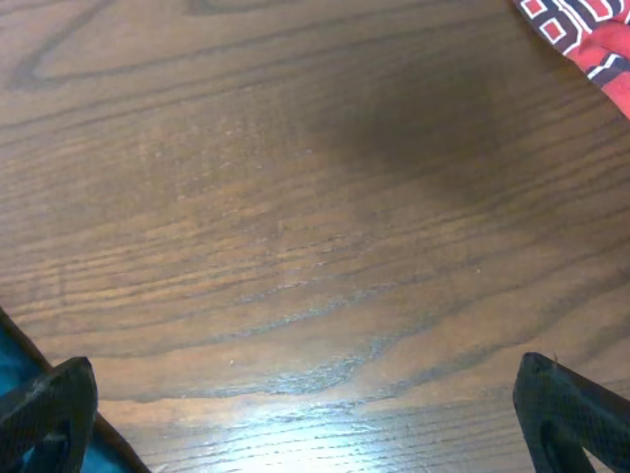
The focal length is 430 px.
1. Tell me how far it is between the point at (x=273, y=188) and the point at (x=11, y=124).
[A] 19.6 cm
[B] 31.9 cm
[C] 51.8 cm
A
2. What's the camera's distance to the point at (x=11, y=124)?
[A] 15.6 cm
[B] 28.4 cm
B
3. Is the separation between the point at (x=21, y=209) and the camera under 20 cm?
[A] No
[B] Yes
A
